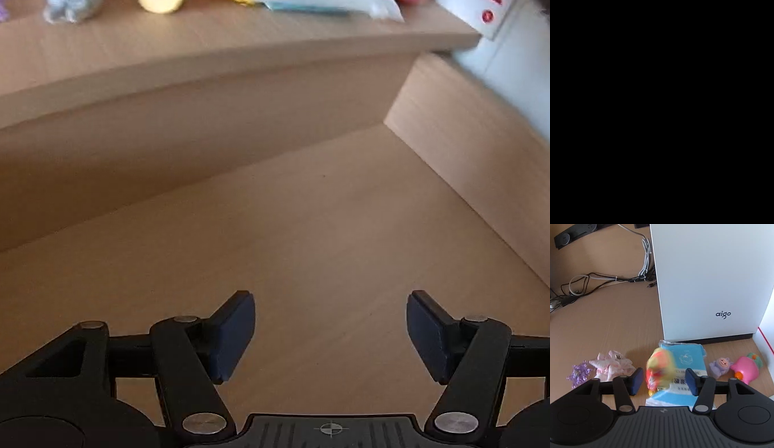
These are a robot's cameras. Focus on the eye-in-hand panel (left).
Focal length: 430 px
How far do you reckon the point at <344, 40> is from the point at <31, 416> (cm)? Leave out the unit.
34.6
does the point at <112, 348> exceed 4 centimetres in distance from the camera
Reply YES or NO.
YES
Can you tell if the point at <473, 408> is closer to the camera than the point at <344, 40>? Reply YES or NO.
YES
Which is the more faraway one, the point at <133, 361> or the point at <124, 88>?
point at <124, 88>
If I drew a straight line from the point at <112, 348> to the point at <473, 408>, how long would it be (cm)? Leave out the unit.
7.7
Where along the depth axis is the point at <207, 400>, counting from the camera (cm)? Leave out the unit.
7.0
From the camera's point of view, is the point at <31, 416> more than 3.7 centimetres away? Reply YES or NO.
YES
